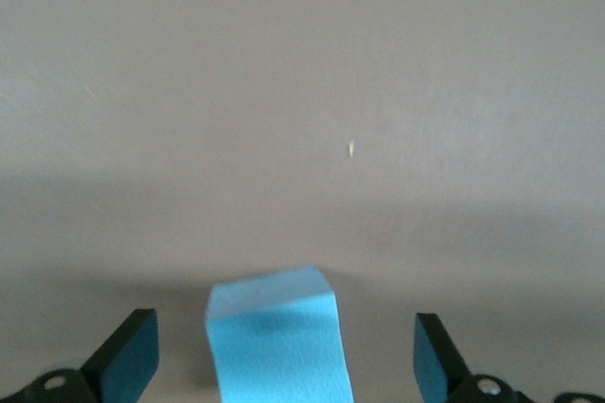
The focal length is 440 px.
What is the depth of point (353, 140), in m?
0.234
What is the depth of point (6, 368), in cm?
21.5
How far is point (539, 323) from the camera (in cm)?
25.6
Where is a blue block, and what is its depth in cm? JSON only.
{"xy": [279, 352], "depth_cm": 18.4}
